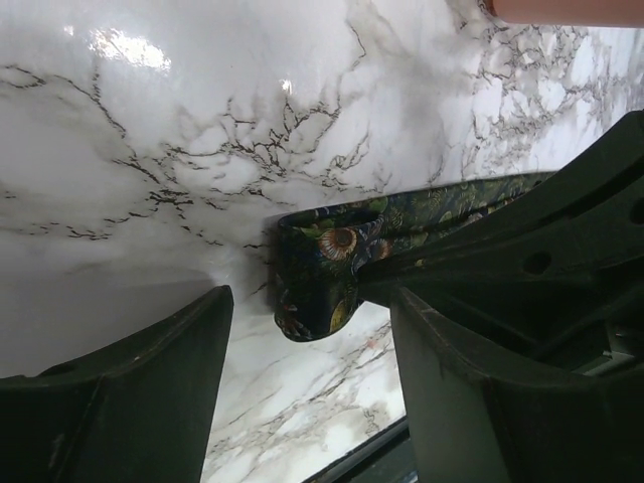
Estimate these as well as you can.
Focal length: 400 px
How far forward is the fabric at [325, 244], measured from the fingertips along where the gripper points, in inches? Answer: Roughly 0.5 inches.
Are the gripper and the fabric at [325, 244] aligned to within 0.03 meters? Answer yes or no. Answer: Yes.
